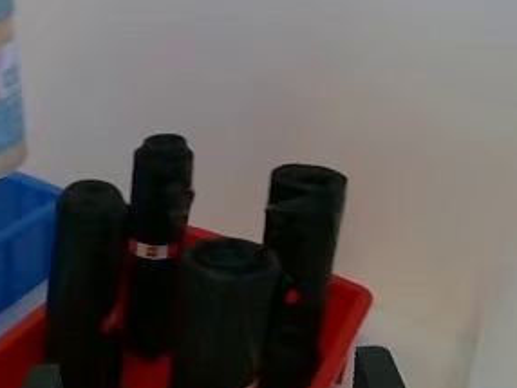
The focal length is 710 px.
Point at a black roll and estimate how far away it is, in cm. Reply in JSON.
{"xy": [93, 210], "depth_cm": 36.2}
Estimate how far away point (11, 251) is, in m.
0.52
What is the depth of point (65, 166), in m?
0.72
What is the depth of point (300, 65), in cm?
57.0
